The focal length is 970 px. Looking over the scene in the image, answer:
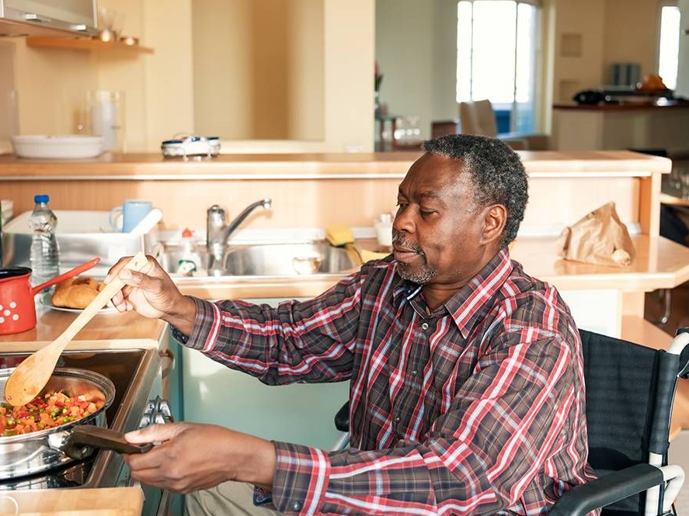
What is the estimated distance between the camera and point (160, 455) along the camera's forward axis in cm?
119

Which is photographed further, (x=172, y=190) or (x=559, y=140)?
(x=559, y=140)

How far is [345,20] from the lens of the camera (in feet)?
15.5

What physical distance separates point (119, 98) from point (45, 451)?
330 cm

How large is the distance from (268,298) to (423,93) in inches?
183

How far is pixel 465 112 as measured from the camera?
421 inches

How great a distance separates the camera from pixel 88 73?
188 inches

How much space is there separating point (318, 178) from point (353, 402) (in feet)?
4.93

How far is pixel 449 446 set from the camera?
134cm

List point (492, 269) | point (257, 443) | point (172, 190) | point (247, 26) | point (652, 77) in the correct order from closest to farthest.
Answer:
point (257, 443), point (492, 269), point (172, 190), point (247, 26), point (652, 77)

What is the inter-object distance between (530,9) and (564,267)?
1099 cm

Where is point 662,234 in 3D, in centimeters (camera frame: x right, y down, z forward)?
(190, -14, 574)

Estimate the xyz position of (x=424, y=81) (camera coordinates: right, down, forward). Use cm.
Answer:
(58, -127, 698)

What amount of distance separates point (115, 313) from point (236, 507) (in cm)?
61

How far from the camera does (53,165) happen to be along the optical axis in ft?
10.0

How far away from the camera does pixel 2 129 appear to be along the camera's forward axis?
3324mm

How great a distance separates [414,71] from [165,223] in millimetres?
4102

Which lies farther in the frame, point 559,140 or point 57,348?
point 559,140

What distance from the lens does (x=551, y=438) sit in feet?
4.68

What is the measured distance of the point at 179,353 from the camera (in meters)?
2.70

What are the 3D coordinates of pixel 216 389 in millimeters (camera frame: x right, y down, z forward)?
(-358, 370, 2749)

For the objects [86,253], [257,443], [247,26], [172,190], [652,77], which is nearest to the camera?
[257,443]

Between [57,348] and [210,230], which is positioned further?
[210,230]
